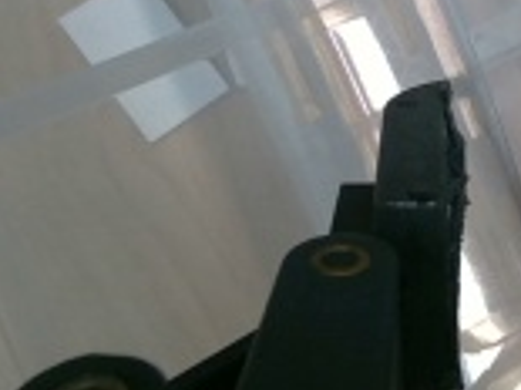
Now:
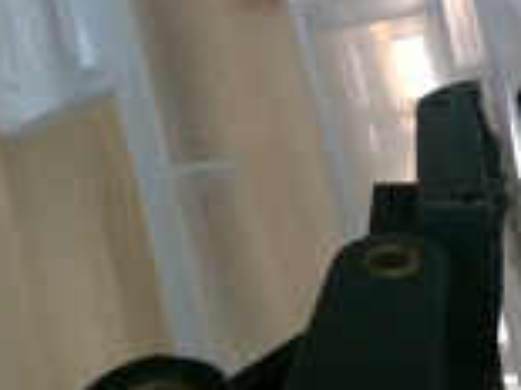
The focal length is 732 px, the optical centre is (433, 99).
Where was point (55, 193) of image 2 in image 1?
out of view
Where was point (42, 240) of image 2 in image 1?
out of view
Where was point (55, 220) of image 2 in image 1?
out of view
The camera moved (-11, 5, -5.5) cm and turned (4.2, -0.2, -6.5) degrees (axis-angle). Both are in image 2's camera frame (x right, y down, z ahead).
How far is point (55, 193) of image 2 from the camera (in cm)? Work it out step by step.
Match in image 1: out of view, so can't triangulate
Estimated depth: about 25.2 cm
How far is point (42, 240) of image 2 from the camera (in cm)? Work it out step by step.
Match in image 1: out of view, so can't triangulate
Estimated depth: about 24.9 cm
